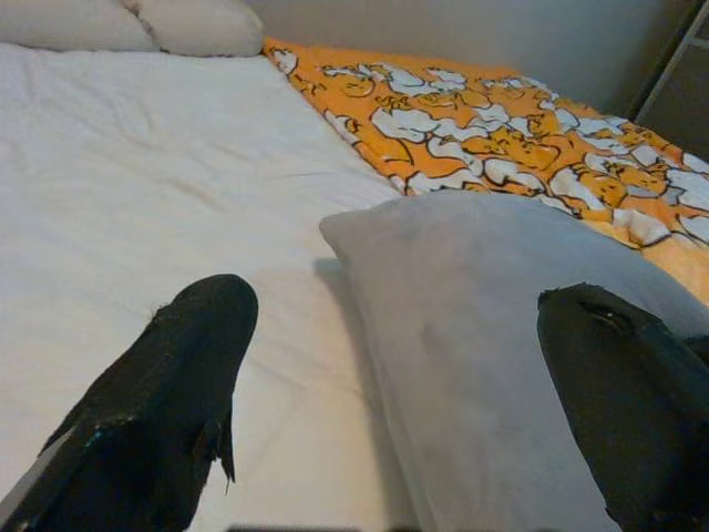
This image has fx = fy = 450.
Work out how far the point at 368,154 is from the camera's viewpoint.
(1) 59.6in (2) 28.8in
(2)
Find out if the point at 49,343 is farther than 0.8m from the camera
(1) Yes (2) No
(2)
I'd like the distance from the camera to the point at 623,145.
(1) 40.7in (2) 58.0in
(1)
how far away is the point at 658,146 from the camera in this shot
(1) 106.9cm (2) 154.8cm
(1)
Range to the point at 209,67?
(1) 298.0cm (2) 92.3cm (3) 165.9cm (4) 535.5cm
(2)
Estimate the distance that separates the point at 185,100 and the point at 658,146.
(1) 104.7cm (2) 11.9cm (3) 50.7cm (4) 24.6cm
(1)
